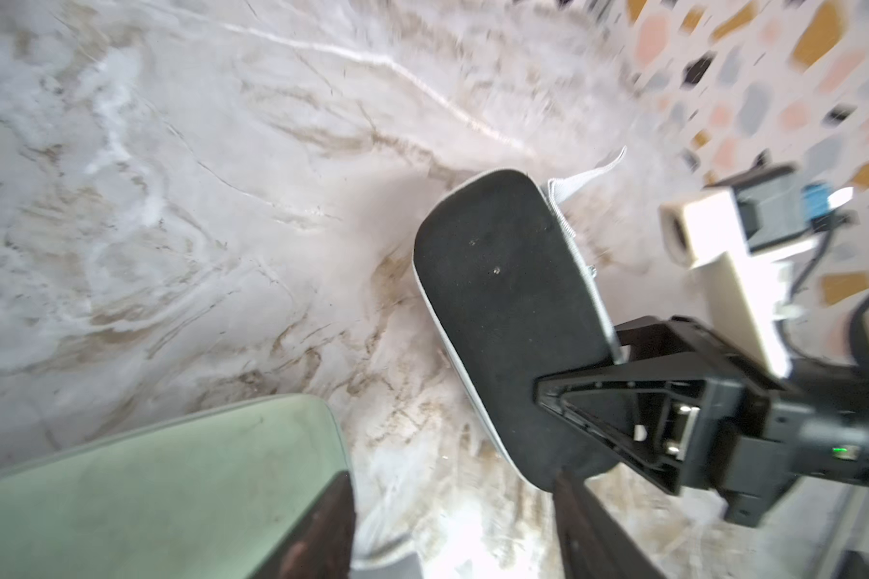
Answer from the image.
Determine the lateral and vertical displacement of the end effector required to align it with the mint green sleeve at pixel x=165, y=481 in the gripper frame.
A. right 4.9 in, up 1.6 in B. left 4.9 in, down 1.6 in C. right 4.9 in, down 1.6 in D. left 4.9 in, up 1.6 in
B

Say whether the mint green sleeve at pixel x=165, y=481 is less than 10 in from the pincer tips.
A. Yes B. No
A

